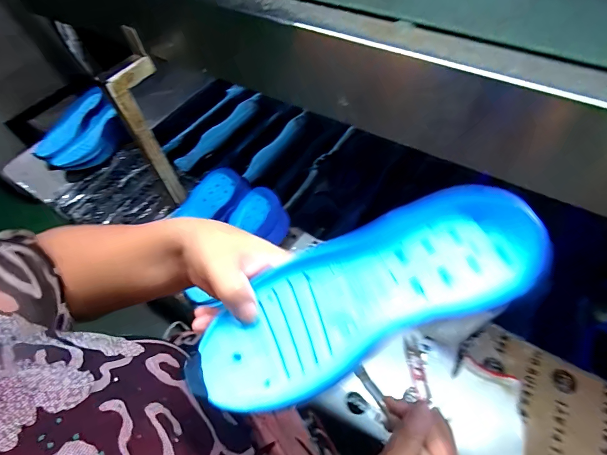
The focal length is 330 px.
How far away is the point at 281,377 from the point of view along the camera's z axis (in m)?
0.216

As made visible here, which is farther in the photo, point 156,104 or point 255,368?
point 156,104

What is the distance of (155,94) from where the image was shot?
37.56 inches

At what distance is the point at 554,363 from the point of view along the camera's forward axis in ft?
1.716

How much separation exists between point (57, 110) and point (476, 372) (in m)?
1.762

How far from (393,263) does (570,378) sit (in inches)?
19.73

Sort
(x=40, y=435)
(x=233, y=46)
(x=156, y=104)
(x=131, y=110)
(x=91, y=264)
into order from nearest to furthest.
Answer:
(x=40, y=435), (x=91, y=264), (x=131, y=110), (x=233, y=46), (x=156, y=104)

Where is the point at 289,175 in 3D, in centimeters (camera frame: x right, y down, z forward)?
(-3.5, -13.1, 81.9)

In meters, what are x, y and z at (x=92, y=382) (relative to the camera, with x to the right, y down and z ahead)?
(-0.136, 0.100, 0.212)

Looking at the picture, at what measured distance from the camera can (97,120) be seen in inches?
33.25

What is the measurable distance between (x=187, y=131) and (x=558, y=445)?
1.055 meters

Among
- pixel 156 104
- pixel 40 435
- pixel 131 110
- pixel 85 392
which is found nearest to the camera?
pixel 40 435

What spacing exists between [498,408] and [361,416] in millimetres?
201

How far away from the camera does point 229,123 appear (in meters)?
0.992

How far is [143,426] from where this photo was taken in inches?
8.50

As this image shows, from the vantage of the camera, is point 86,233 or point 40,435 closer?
point 40,435

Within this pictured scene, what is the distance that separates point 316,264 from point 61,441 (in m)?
0.179

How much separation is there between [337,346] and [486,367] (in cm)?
43.4

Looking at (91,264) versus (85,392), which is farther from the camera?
(91,264)

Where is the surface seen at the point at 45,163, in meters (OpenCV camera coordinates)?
(-0.650, -0.160, 0.828)

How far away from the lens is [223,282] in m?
0.231

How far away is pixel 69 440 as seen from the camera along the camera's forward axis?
0.183 meters

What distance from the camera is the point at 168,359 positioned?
0.277 metres
